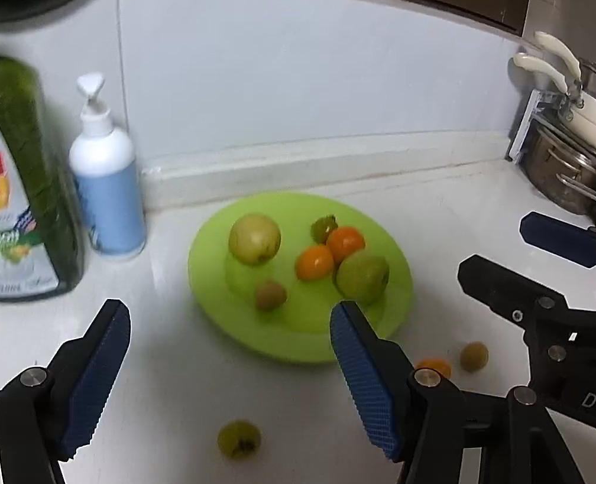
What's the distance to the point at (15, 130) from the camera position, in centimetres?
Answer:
The point at (15, 130) sits about 17.9 centimetres away.
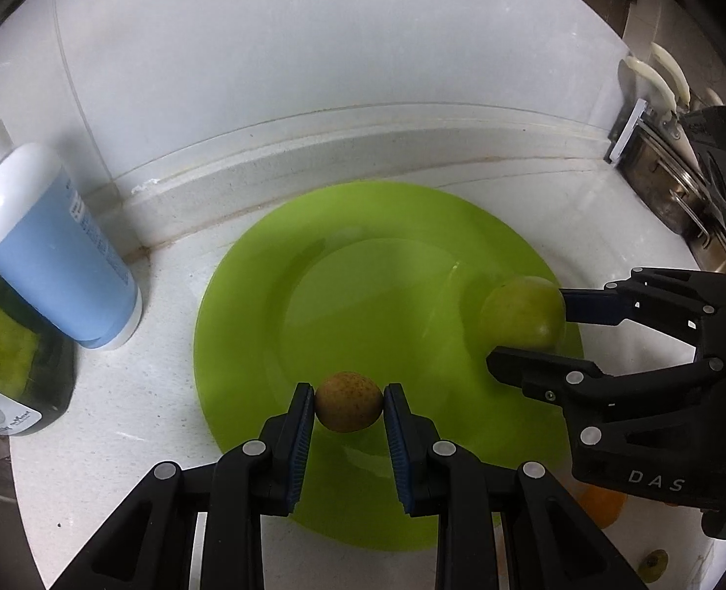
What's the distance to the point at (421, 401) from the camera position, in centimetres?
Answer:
The point at (421, 401) sits about 14.0 centimetres away.
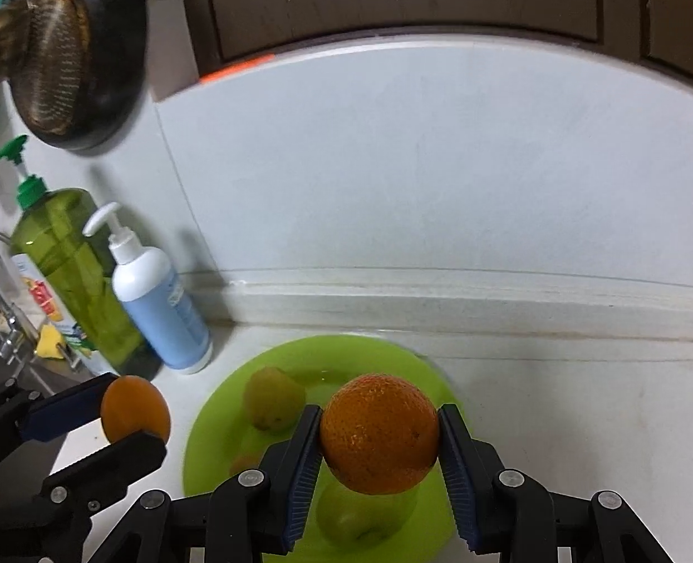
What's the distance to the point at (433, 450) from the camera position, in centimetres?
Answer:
The point at (433, 450) sits about 9.4 centimetres away.
